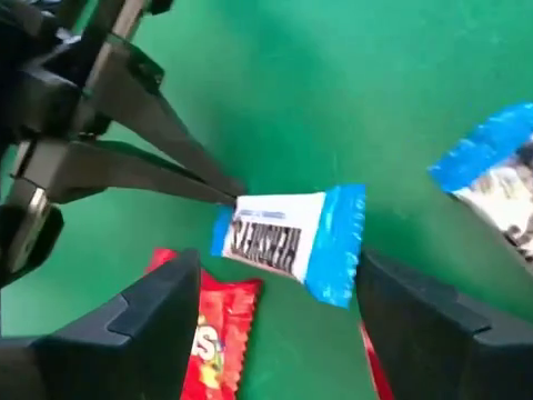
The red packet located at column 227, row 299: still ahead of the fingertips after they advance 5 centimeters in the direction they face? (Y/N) N.
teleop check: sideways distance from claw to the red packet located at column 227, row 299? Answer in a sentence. The lateral move that lines the hand up with the red packet located at column 227, row 299 is 1.9 centimeters left.
